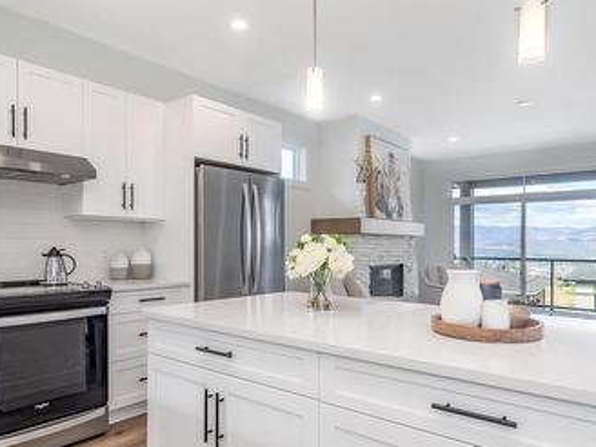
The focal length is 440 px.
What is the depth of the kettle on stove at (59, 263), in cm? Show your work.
Edges: (56, 246), (56, 285)
Physical span ≈ 26.5 cm
Span in pixels = 285 - 246 = 39 px
Depth = focal length * physical span / span in pixels = 440 * 26.5 / 39 = 299.0 cm
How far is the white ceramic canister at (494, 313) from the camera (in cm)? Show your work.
Edges: (480, 314), (511, 314)
Physical span ≈ 9.4 cm
Span in pixels = 511 - 480 = 31 px
Depth = focal length * physical span / span in pixels = 440 * 9.4 / 31 = 133.4 cm
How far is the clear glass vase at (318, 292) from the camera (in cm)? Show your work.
Edges: (318, 269), (322, 311)
Physical span ≈ 18.8 cm
Span in pixels = sqrt((322 - 318)^2 + (311 - 269)^2) = 42 px
Depth = focal length * physical span / span in pixels = 440 * 18.8 / 42 = 197.0 cm
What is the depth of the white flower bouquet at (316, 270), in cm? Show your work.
Edges: (319, 234), (319, 309)
Physical span ≈ 32.6 cm
Span in pixels = 309 - 234 = 75 px
Depth = focal length * physical span / span in pixels = 440 * 32.6 / 75 = 191.3 cm
